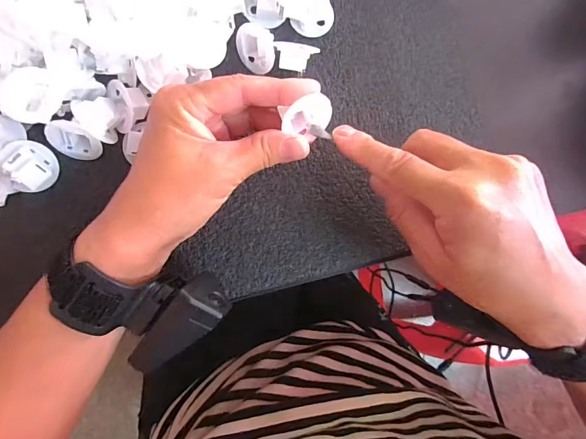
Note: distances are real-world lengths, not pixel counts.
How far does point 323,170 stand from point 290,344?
0.623ft

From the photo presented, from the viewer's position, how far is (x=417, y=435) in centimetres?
25.3

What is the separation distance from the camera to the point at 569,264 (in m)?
0.211

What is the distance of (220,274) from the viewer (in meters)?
0.267

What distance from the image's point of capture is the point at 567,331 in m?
0.204

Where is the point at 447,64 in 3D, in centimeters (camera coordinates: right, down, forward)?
(12.1, -12.3, 30.3)

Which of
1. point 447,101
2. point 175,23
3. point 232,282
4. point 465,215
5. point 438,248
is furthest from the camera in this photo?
point 447,101

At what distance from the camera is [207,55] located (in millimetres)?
247

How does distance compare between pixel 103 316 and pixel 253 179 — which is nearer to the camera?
pixel 103 316

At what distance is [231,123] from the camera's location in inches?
9.53

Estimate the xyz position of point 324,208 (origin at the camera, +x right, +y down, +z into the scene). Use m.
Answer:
(0.022, -0.008, 0.279)

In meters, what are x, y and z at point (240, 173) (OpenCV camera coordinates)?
(-0.030, -0.026, 0.216)

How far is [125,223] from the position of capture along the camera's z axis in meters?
0.201

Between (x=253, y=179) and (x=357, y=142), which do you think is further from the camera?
(x=253, y=179)

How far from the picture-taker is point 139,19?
226 mm

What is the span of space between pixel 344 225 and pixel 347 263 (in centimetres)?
2.8

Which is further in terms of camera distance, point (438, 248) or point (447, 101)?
point (447, 101)

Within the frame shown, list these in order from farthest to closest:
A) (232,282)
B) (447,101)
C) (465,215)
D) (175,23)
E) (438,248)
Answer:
(447,101) → (232,282) → (175,23) → (438,248) → (465,215)

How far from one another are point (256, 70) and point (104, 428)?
103.0cm

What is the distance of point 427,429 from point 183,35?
0.303m

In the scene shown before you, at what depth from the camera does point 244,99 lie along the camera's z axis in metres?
0.208

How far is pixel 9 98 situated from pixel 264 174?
0.158 m

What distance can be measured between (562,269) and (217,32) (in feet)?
0.801
